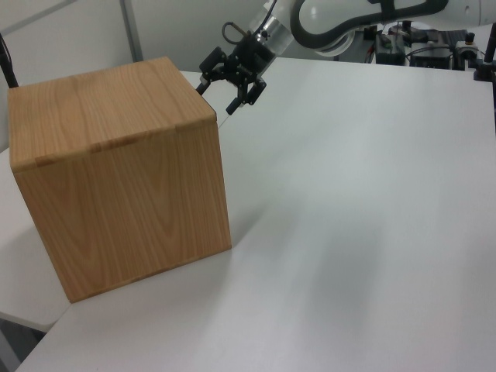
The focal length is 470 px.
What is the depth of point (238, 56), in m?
0.960
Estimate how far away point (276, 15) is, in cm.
90.9
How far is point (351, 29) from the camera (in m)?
0.810
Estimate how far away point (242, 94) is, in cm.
102.3
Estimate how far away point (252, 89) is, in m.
1.042
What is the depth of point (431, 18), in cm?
79.4
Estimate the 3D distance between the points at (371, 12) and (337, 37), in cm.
6.7
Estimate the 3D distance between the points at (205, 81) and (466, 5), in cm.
49.6
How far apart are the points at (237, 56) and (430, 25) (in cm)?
36.5
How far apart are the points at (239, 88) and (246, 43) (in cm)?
11.3
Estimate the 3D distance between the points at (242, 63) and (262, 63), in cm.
4.2
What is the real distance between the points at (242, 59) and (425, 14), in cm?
34.8
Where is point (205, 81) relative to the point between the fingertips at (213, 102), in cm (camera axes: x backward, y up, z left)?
5.0, 3.4, 1.2
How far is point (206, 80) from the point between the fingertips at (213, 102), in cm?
6.3
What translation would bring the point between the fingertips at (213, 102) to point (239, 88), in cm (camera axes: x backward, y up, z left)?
-0.8, 3.2, -5.5
